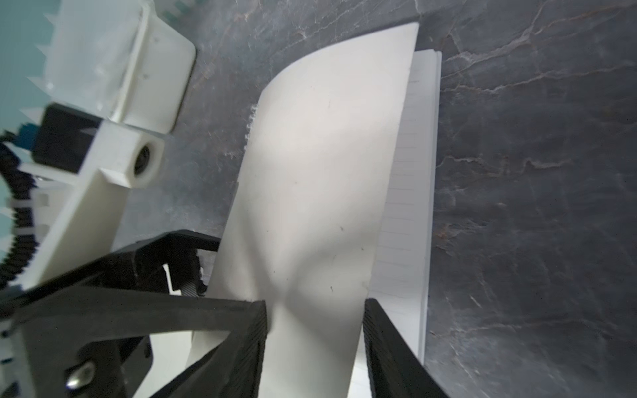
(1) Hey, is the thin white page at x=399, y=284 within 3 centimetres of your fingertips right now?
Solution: No.
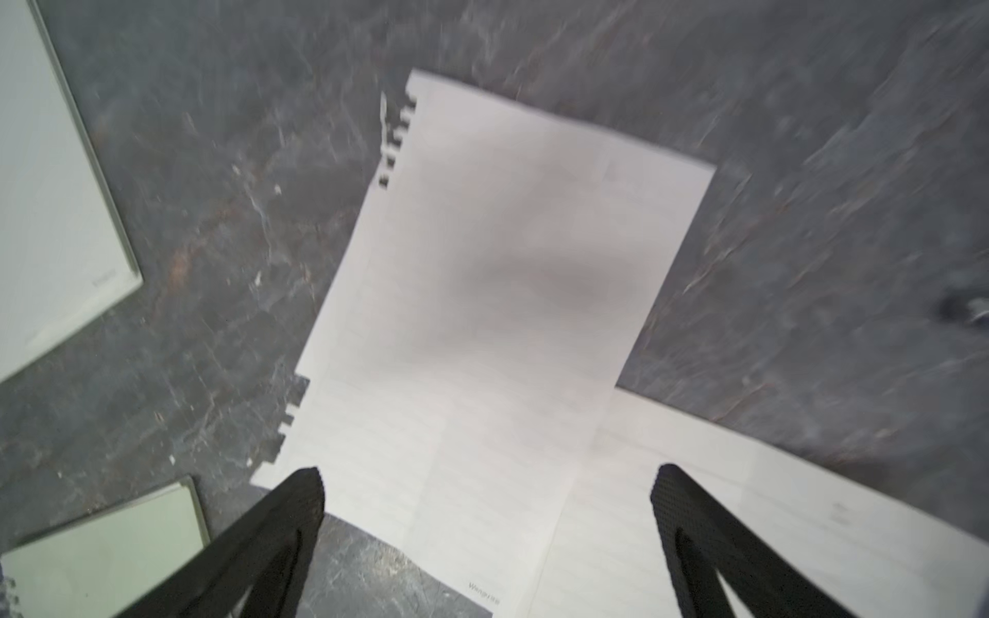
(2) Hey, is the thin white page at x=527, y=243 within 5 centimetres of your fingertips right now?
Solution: No.
